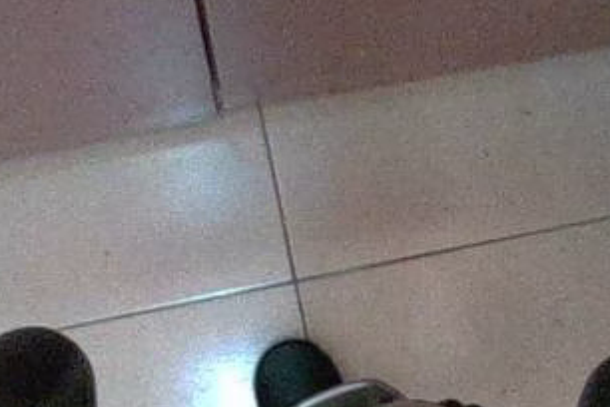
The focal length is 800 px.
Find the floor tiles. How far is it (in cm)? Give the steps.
Position in the image: (144, 240)
Edge pixels: (81, 158), (116, 316)
Span in the image = √((116 - 81)² + (316 - 158)²) = 162 px
Actual span ≈ 12.3 cm
Distance = focal length × actual span / span in the image = 800 × 12.3 / 162 = 60.7 cm
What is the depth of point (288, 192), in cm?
61.3
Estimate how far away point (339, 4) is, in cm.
42.2
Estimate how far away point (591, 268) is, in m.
0.614
